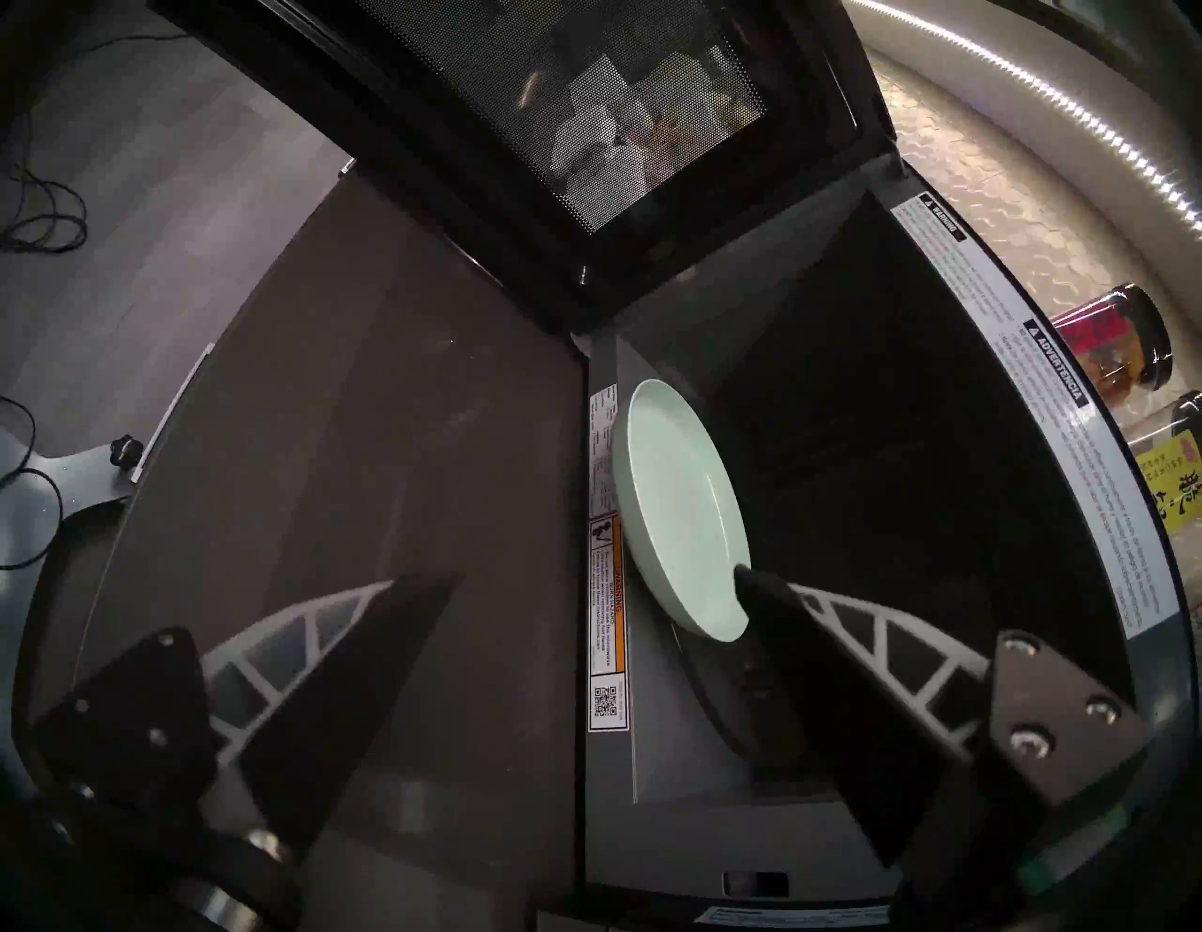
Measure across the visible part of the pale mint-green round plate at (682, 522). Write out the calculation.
True size ≈ 17.5 cm
Edge pixels: (641, 382), (715, 639)
Size in the image = √((715 − 641)² + (639 − 382)²) = 267 px
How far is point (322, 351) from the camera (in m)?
0.223
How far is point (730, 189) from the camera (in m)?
0.309
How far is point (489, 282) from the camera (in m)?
0.358
